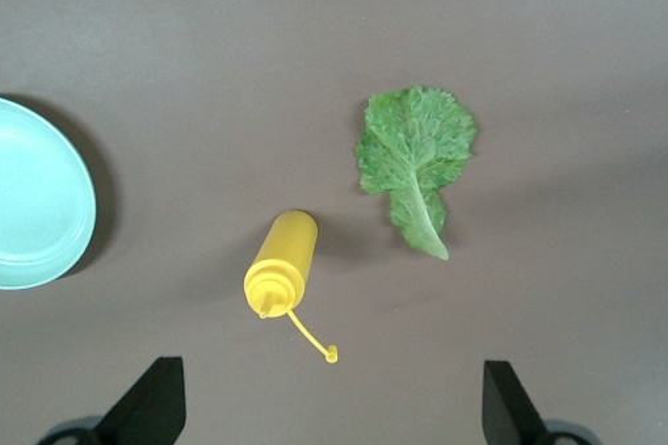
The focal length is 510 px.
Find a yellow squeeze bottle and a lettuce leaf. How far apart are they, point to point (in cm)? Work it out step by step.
Yellow squeeze bottle: at (281, 261), depth ~ 39.9 cm
Lettuce leaf: at (412, 154), depth ~ 49.2 cm
Gap in the image plane ~ 14.3 cm
Depth gap = 49.2 - 39.9 = 9.3 cm
Straight-line distance = sqrt(gap in the image plane**2 + depth gap**2) = sqrt(14.3**2 + 9.3**2) = 17.1 cm
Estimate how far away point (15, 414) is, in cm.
59.1
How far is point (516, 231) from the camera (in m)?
0.54
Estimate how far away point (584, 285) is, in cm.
55.9
